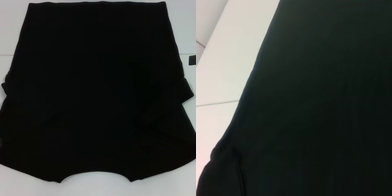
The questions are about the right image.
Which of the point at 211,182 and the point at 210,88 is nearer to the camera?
the point at 211,182

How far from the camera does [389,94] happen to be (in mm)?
457

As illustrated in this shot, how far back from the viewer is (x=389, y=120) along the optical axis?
0.437m

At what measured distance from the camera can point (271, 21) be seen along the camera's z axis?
0.768m

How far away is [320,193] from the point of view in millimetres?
454

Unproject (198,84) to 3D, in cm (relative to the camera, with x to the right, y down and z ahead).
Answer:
(-21.8, -3.1, 86.5)

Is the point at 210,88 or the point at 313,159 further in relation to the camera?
the point at 210,88

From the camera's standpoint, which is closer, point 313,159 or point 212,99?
point 313,159

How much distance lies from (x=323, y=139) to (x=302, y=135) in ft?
0.141

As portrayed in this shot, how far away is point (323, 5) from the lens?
0.660 meters

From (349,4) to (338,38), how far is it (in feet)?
0.221

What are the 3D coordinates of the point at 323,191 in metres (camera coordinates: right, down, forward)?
(0.035, 0.112, 0.453)

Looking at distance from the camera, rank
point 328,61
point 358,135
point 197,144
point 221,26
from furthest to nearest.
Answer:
point 221,26 > point 197,144 > point 328,61 > point 358,135

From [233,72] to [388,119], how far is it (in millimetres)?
421

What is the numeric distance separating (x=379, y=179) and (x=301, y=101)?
19.5cm

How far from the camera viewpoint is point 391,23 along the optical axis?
1.695 feet

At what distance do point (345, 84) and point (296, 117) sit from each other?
90mm

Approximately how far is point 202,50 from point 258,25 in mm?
228

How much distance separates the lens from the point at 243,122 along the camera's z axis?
2.110ft

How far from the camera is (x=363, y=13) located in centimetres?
56.9

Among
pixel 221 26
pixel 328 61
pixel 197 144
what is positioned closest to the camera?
pixel 328 61

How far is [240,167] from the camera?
59.0 cm

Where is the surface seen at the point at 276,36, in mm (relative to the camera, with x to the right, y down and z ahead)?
(-35, -120, 720)
